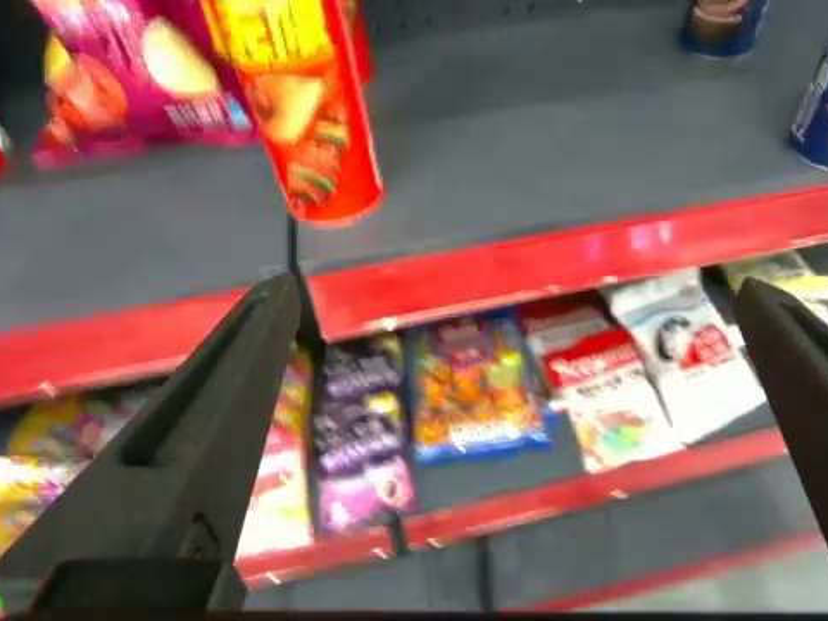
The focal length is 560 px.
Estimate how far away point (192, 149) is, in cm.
41.7
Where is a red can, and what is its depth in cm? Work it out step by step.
Pixel: (299, 104)
Opposite edges: (254, 117), (363, 86)
Apparent span = sqrt((363 - 254)^2 + (117 - 86)^2) = 113 px
Actual span ≈ 6.2 cm
Distance = focal length * actual span / apparent span = 560 * 6.2 / 113 = 30.7 cm
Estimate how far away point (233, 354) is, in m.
0.100
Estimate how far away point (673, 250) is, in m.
0.357
